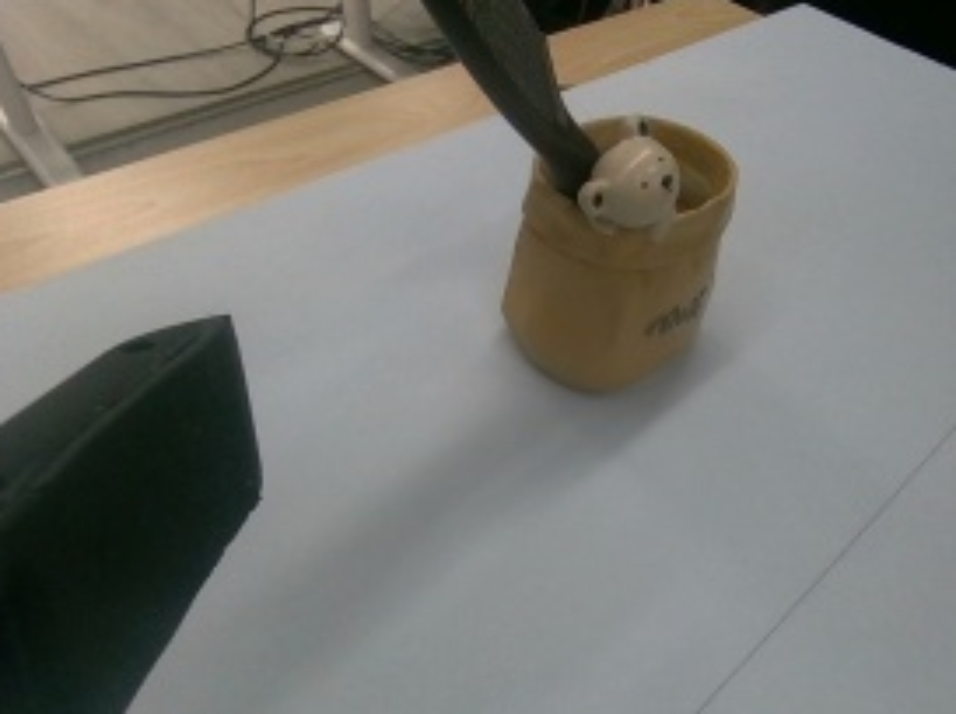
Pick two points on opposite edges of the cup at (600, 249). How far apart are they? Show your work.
True size: about 7.4 cm
Edges: (520, 229), (713, 277)
Size in pixels = sqrt((713 - 520)^2 + (277 - 229)^2) = 199 px
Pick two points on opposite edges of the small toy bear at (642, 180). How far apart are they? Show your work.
True size: about 3.0 cm
Edges: (608, 232), (664, 148)
Size in pixels = sqrt((664 - 608)^2 + (232 - 148)^2) = 101 px
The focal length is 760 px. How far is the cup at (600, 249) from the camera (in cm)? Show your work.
Distance from the camera = focal length * true size / size in pixels = 760 * 7.4 / 199 = 28.3 cm
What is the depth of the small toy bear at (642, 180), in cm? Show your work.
Distance from the camera = focal length * true size / size in pixels = 760 * 3.0 / 101 = 22.6 cm
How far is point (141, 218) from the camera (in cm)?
37.5
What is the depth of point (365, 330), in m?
0.311
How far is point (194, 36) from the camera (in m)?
1.797
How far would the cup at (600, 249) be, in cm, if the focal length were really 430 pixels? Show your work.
Distance from the camera = focal length * true size / size in pixels = 430 * 7.4 / 199 = 16.0 cm
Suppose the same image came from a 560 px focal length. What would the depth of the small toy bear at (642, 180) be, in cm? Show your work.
Distance from the camera = focal length * true size / size in pixels = 560 * 3.0 / 101 = 16.6 cm
